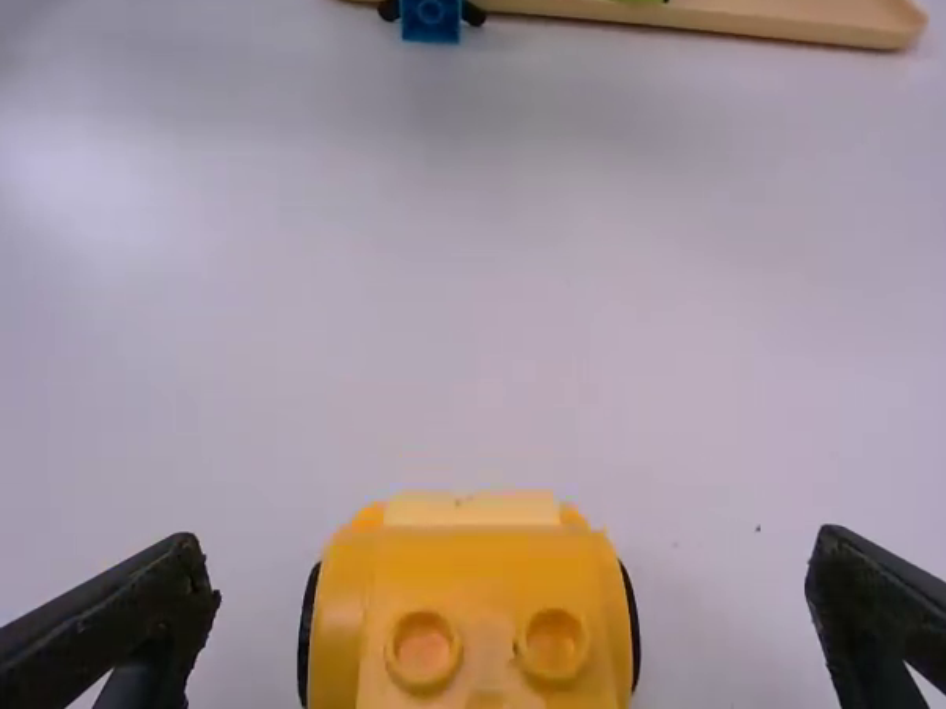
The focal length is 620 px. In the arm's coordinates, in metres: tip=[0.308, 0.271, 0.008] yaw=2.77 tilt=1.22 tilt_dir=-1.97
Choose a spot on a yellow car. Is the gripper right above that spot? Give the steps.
Yellow car: pixel (472, 607)
Where the gripper would land: (509, 565)
Offset right in the image ≈ -0.006 m
Offset up in the image ≈ -0.008 m
Image right, in the arm's axes = (cos(yaw), sin(yaw)) = (cos(2.77), sin(2.77)) = (-0.932, 0.363)
Image up, in the arm's axes = (-sin(yaw), cos(yaw)) = (-0.363, -0.932)
Move = offset right * image right + offset up * image up = -0.006 * (-0.932, 0.363) + (-0.008) * (-0.363, -0.932) = (0.008, 0.005) m
Target = tip + move = (0.308, 0.271) + (0.008, 0.005) = (0.316, 0.276) m
Distance to move = sqrt(0.008^2 + 0.005^2) = 0.009 m
Lined up (within 0.02 m)? 0.009 < 0.02, so yes
